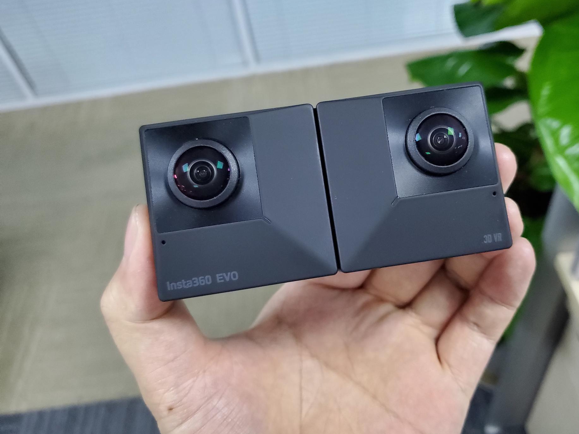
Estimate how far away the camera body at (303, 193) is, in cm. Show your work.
Edges: (148, 214), (497, 165)
Physical size ≈ 10.6 cm
Apparent size = √((497 - 148)² + (214 - 165)²) = 352 px
Focal length ≈ 490 px
Depth = focal length · physical size / apparent size = 490 · 10.6 / 352 = 14.8 cm
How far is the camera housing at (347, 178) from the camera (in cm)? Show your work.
Edges: (148, 213), (497, 164)
Physical size ≈ 10.6 cm
Apparent size = √((497 - 148)² + (213 - 164)²) = 352 px
Depth = focal length · physical size / apparent size = 490 · 10.6 / 352 = 14.8 cm
